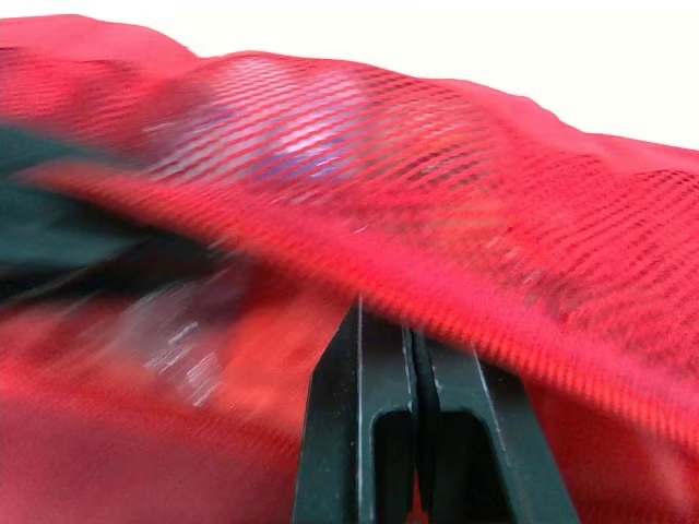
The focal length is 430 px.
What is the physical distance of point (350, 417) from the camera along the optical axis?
0.060 m

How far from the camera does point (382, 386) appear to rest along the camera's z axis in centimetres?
6.2

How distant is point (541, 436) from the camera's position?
2.37 inches

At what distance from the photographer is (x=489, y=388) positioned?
0.210 feet
